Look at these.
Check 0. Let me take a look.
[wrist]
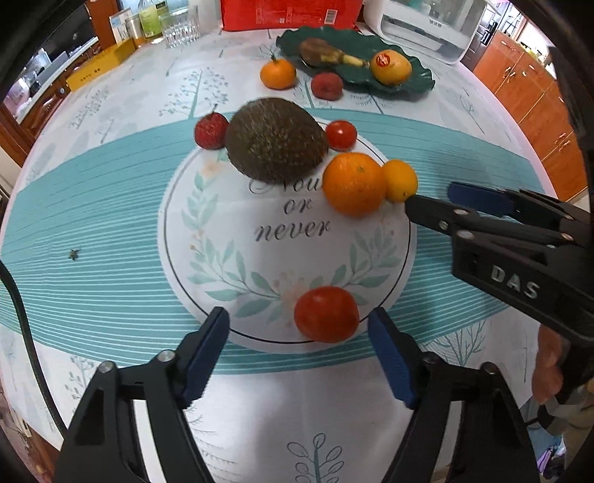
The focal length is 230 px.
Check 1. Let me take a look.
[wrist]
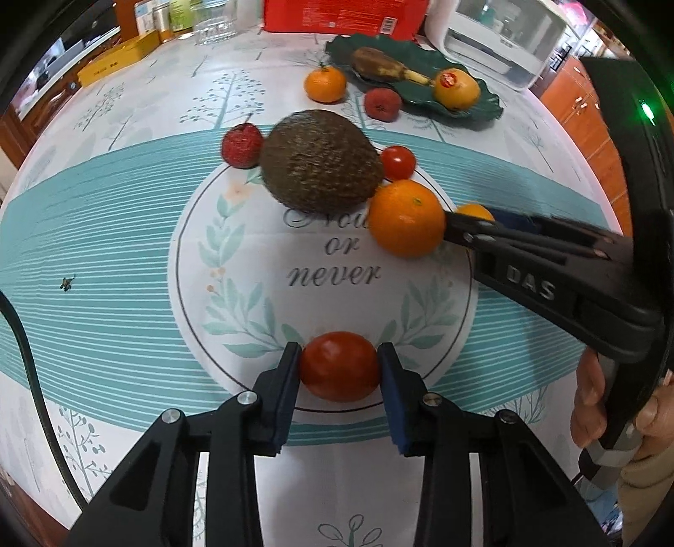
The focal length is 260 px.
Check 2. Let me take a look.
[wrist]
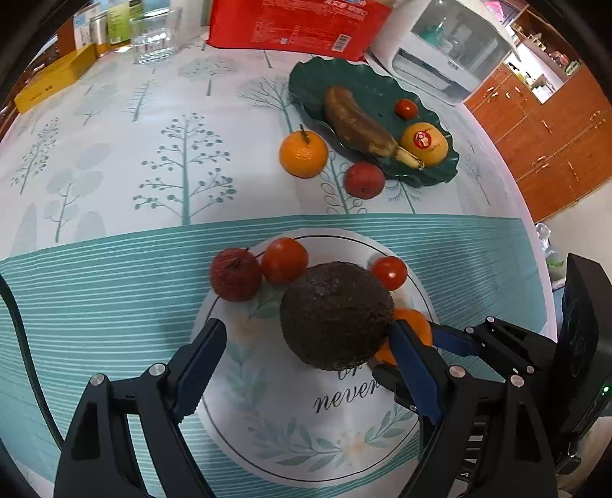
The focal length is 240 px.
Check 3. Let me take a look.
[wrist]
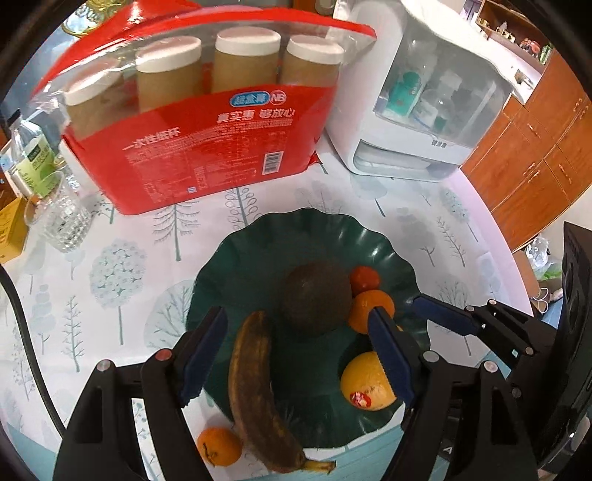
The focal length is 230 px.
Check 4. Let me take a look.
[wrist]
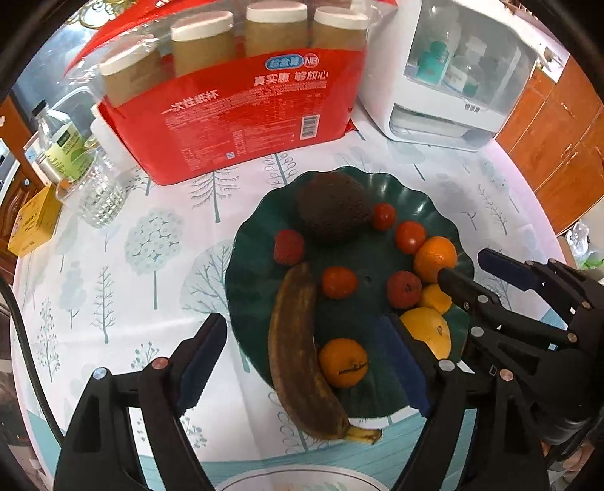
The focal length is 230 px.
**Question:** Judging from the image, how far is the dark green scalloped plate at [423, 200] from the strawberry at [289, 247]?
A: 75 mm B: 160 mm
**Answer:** B

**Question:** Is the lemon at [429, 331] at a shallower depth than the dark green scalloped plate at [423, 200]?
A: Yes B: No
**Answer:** A

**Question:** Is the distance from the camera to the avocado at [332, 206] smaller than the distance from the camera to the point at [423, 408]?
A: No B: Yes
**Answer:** A

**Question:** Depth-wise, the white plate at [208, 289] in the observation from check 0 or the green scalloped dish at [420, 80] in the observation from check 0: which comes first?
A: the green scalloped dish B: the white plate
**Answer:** B

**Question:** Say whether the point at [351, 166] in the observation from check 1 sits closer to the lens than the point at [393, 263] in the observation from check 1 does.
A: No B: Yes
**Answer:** B

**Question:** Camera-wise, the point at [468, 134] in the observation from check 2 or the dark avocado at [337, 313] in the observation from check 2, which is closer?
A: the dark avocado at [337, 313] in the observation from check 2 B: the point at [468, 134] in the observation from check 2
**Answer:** A

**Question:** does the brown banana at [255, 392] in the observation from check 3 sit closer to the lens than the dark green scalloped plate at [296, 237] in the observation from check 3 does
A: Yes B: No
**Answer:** A

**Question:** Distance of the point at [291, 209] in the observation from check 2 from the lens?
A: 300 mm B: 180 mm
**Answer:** B

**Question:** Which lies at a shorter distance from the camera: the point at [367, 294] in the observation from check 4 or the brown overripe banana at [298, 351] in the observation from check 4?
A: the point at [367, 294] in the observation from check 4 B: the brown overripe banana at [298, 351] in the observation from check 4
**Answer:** B

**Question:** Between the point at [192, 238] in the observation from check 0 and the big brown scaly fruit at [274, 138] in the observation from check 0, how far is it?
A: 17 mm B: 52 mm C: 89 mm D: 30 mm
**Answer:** C

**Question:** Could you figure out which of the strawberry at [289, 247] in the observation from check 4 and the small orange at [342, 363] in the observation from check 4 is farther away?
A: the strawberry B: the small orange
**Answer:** A

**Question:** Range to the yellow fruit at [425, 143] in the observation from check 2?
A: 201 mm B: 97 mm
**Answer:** A

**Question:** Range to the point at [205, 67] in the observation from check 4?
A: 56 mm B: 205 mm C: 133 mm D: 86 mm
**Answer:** C

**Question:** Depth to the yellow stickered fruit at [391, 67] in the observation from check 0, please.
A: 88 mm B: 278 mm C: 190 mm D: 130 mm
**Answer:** C

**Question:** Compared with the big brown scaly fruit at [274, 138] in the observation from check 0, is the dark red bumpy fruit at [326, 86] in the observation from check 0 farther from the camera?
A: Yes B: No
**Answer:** A

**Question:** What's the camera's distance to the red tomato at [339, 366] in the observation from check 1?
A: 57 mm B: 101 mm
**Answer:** B

